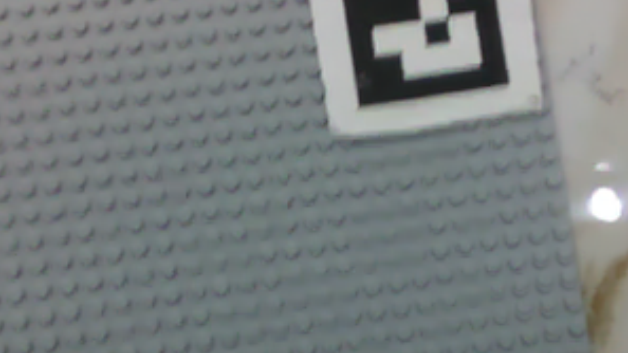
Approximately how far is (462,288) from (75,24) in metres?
0.150

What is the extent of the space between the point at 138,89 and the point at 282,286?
0.078m

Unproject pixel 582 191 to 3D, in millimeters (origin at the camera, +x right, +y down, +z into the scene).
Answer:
(88, 5, 313)

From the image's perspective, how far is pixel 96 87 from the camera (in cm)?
31.0

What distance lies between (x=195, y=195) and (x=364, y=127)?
59 mm

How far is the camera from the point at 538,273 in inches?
12.15

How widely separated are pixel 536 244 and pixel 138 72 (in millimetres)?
140

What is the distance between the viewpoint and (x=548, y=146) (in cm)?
31.2

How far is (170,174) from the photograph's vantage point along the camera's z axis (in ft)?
1.010

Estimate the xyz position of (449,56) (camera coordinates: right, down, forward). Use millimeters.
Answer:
(44, -39, 313)

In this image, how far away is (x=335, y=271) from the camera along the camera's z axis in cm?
30.6

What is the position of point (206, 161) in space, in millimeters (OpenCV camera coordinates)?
(-35, -5, 307)

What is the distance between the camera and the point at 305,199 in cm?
30.7

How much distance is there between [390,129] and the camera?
311 mm

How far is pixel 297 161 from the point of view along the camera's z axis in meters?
0.310

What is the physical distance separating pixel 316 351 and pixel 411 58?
0.328 ft

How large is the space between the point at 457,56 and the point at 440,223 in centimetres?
5.5

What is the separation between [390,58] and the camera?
31.3 centimetres
